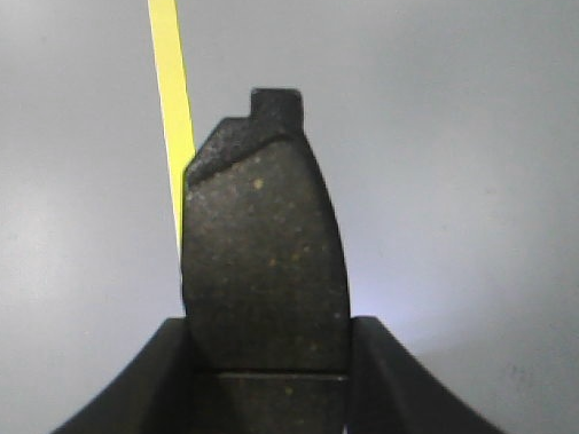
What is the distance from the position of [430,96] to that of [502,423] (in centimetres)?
67.5

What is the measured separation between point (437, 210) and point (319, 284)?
1106 millimetres

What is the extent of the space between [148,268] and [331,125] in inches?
18.96

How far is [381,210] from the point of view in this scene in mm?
1161

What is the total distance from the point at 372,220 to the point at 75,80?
0.655 m

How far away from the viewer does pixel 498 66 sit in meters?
1.309

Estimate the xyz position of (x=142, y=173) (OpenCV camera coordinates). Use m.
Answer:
(-0.282, -0.083, 1.085)

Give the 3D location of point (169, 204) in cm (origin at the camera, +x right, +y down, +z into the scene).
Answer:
(-22.9, -2.3, 107.5)

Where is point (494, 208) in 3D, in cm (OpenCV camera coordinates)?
(42.6, -1.6, 120.3)

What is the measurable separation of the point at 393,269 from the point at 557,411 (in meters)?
0.395

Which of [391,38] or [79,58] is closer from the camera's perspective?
[79,58]

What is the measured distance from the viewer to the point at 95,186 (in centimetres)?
106.4

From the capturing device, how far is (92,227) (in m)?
1.039

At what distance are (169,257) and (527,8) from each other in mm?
1023

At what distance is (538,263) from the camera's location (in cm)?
118.5

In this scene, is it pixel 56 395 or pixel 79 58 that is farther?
pixel 79 58

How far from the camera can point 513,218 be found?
120.4 cm

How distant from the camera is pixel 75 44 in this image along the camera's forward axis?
1147mm

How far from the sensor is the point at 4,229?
39.91 inches

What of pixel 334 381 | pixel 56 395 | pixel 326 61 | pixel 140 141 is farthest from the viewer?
pixel 326 61

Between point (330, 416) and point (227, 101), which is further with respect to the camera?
point (227, 101)

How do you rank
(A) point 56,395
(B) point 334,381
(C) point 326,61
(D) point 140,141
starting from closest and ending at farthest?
(B) point 334,381
(A) point 56,395
(D) point 140,141
(C) point 326,61

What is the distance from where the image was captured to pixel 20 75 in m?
1.107
